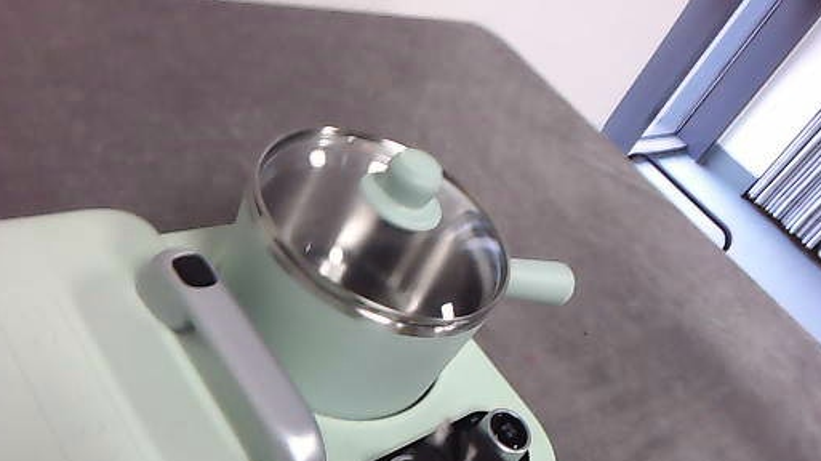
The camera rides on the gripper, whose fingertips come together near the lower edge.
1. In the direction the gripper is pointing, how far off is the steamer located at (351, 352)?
approximately 0.234 m
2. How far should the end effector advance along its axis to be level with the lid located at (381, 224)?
approximately 0.272 m
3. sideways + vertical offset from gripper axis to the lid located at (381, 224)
left by 0.041 m, down by 0.038 m
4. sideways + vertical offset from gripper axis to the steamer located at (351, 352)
left by 0.055 m, down by 0.096 m
